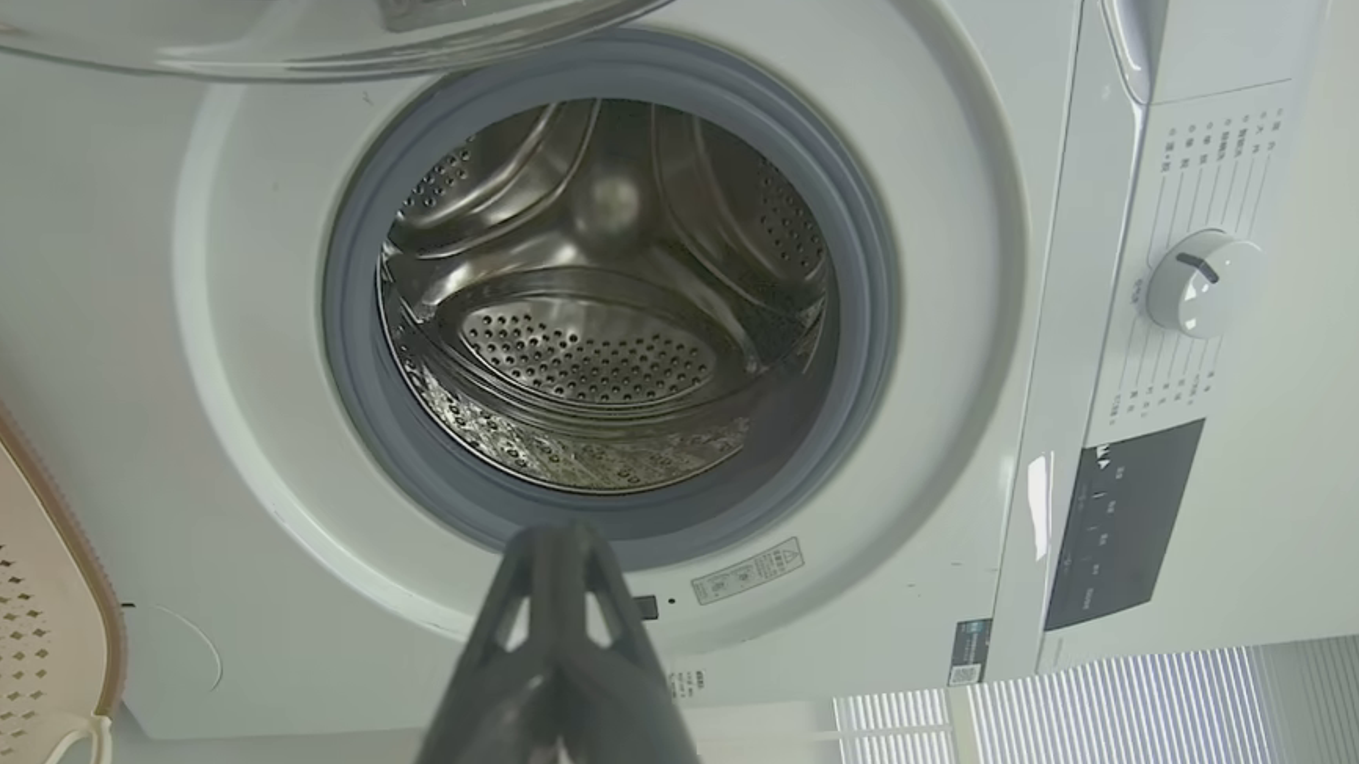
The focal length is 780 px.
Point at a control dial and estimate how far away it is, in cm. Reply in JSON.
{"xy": [1213, 267], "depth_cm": 40.7}
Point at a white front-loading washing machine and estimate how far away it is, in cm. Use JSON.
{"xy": [677, 283], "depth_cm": 82.4}
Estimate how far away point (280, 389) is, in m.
0.493
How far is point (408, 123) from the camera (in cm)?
40.8
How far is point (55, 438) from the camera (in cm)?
50.5
